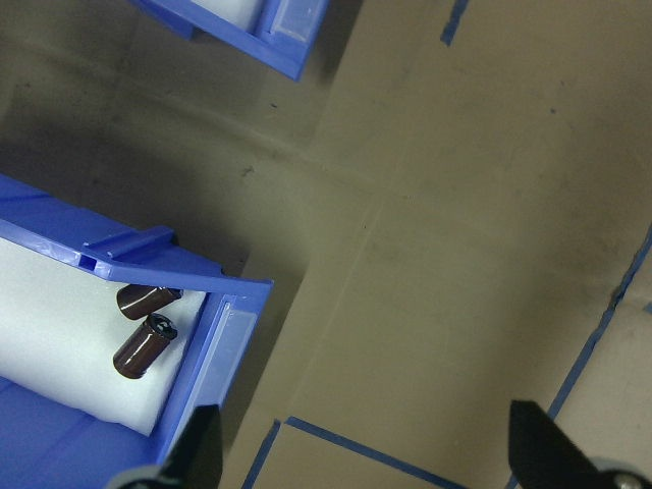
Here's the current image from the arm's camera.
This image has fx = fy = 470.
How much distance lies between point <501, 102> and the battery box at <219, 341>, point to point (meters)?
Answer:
My estimate is 0.296 m.
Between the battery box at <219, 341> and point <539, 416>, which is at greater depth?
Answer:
The battery box at <219, 341> is the more distant one.
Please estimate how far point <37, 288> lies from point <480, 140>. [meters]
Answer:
0.392 m
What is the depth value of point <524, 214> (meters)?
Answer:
Looks like 0.402 m.
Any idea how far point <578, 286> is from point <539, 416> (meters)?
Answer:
My estimate is 0.322 m.
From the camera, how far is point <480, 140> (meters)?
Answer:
Depth: 0.393 m.
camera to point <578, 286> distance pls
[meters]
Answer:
Estimated at 0.412 m.
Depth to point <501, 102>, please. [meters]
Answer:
It's roughly 0.389 m from the lens.
